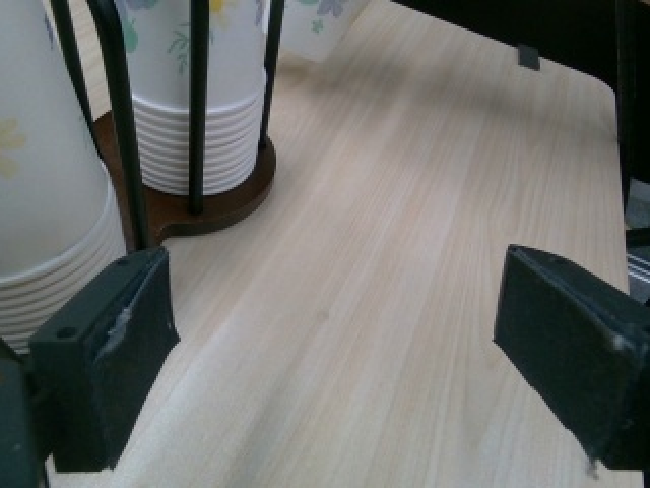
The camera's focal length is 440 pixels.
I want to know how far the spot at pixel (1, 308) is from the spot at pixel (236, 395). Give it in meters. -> About 0.090 meters
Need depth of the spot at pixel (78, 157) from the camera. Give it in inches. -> About 5.0 inches
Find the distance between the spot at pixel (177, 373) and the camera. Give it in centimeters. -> About 17.6 centimeters
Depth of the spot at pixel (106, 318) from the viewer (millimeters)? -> About 68 millimeters
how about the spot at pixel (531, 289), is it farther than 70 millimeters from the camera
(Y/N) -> Y
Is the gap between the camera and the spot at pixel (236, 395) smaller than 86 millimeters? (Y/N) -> N
